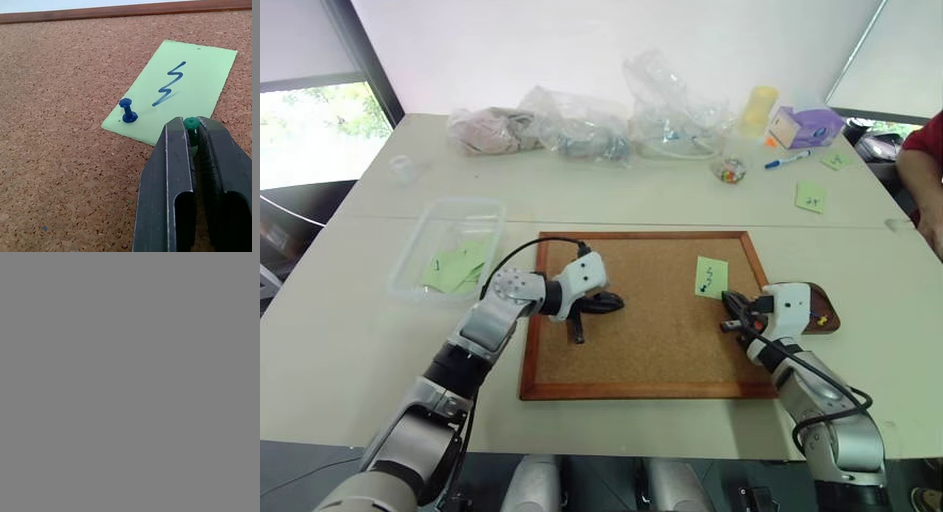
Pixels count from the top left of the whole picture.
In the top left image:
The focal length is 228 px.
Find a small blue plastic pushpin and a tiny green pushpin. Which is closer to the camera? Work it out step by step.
Small blue plastic pushpin: at (127, 110), depth ≈ 11.7 cm
Tiny green pushpin: at (192, 124), depth ≈ 9.6 cm
Depths: 9.6 < 11.7
Closer to the camera: tiny green pushpin
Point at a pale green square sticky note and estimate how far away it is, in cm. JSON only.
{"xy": [175, 91], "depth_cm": 13.1}
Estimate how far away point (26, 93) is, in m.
0.149
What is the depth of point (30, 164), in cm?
11.2
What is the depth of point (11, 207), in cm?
10.0
